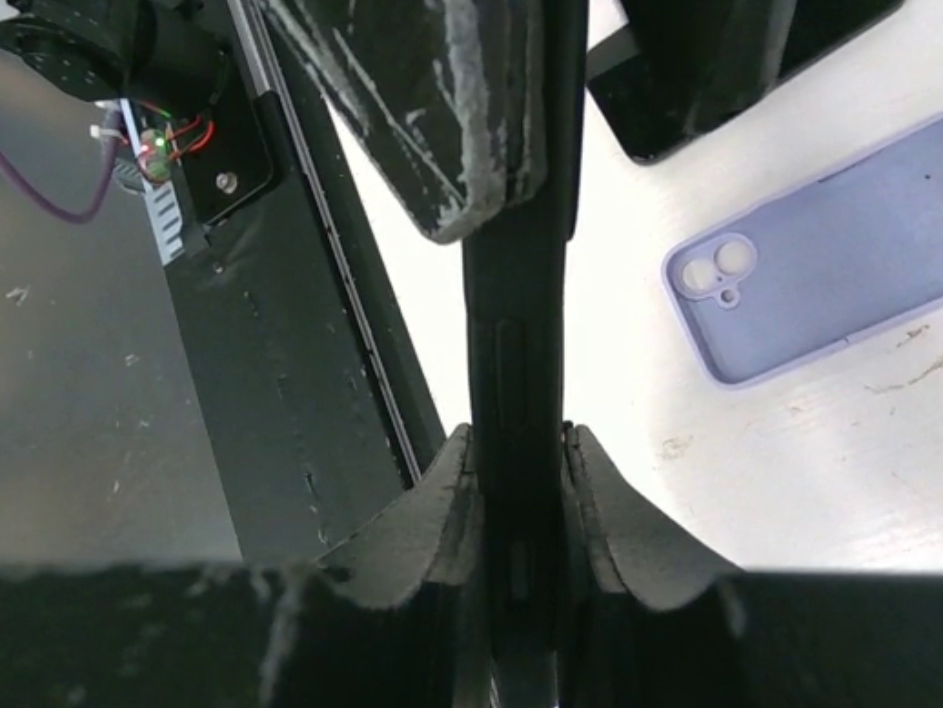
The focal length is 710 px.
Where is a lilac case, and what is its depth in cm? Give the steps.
Location: (914, 226)
Opposite edges: (817, 178), (889, 325)
Size in pixels = √((889 − 817)² + (325 − 178)²) = 164 px
Actual size ≈ 7.4 cm
Distance = focal length × actual size / size in pixels = 710 × 7.4 / 164 = 32.0 cm
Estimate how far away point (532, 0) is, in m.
0.075
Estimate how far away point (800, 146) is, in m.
0.329
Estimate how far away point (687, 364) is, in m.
0.341
